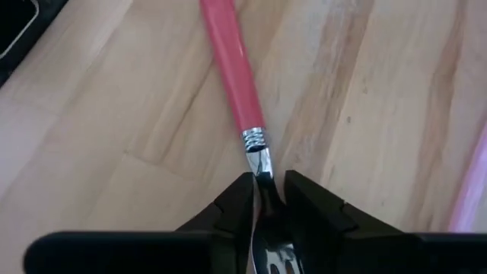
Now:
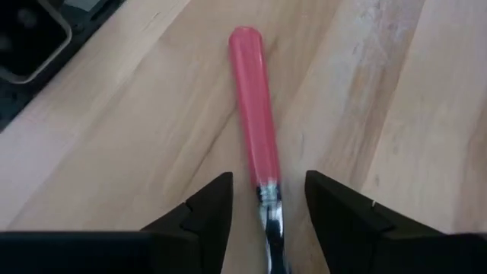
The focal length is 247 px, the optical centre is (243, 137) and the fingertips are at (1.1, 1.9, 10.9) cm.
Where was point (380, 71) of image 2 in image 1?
[350, 17]
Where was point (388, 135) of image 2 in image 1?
[359, 77]
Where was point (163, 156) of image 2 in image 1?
[146, 116]
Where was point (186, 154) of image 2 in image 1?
[169, 110]
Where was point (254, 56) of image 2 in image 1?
[227, 18]
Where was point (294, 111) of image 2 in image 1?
[268, 61]
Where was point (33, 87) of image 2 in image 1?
[5, 67]
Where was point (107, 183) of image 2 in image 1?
[93, 150]
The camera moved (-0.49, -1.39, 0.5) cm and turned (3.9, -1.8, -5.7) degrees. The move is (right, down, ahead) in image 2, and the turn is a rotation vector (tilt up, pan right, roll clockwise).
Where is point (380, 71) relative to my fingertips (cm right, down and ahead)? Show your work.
Same point in image 1: (350, 17)
Lens distortion: small
Without the rotation = (350, 17) rotated by (-3.9, 1.8, 5.7) degrees = (367, 47)
Shift in y = 47 - 71 = -24 px
Pixels from centre = 47 - 137 = -90 px
Depth = (focal length * move down - pixels from centre * move ahead) / shift = (247 * (-1.39) - (-90) * 0.5) / (-24) = (-343.33 - (-45)) / (-24) = -298.33 / (-24) = 12.4 cm
Right of the camera = (x - centre x) * depth / focal length = (380 - 243) * 12.4 / 247 = 6.9 cm
Down from the camera = (y - centre y) * depth / focal length = (71 - 137) * 12.4 / 247 = -3.3 cm
Offset = (right, down, depth) - fingertips = (6.9, -3.3, 12.4) - (1.1, 1.9, 10.9) = (5.8, -5.2, 1.5) cm
Would closing now pinch that exact spot? no
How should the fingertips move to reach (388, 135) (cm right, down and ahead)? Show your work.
Same point in image 1: (359, 77)
Lens distortion: small
Without the rotation = (359, 77) rotated by (-3.9, 1.8, 5.7) degrees = (372, 106)
Shift in y = 106 - 135 = -29 px
Pixels from centre = 106 - 137 = -31 px
Depth = (focal length * move down - pixels from centre * move ahead) / shift = (247 * (-1.39) - (-31) * 0.5) / (-29) = (-343.33 - (-15.5)) / (-29) = -327.83 / (-29) = 11.3 cm
Right of the camera = (x - centre x) * depth / focal length = (388 - 243) * 11.3 / 247 = 6.6 cm
Down from the camera = (y - centre y) * depth / focal length = (135 - 137) * 11.3 / 247 = -0.1 cm
Offset = (right, down, depth) - fingertips = (6.6, -0.1, 11.3) - (1.1, 1.9, 10.9) = (5.5, -2.0, 0.4) cm
Would closing now pinch that exact spot? no
